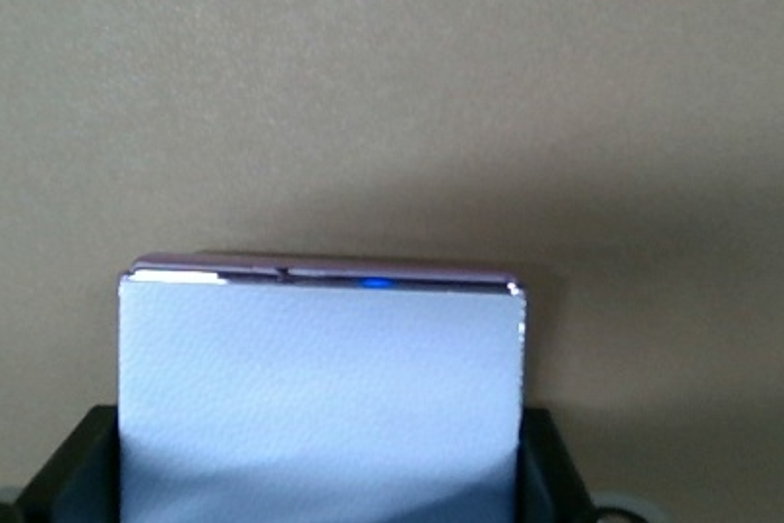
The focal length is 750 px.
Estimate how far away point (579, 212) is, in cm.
15.1
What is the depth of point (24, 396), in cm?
16.5
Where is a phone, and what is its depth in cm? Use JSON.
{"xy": [322, 411], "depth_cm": 13.4}
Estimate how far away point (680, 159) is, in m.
0.148
